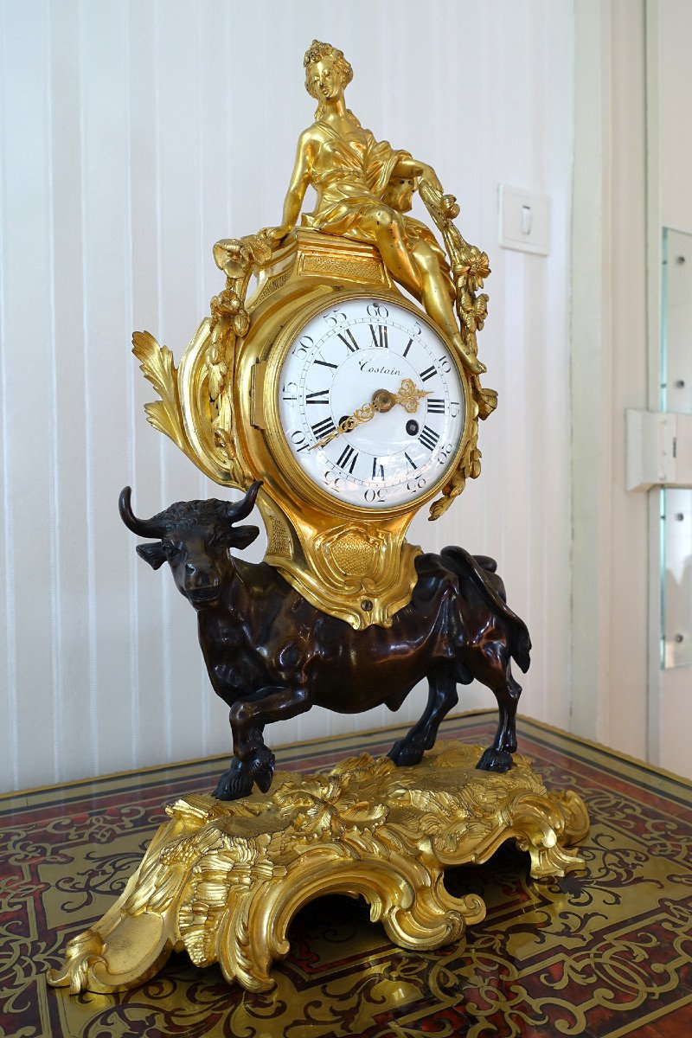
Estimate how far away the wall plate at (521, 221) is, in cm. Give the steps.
Endpoints: (523, 190), (524, 253)
True size ≈ 12.2 cm
Size in the image = √((524 − 523)² + (253 − 190)²) = 63 px
Focal length ≈ 770 px
Distance = focal length × true size / size in the image = 770 × 12.2 / 63 = 149.1 cm
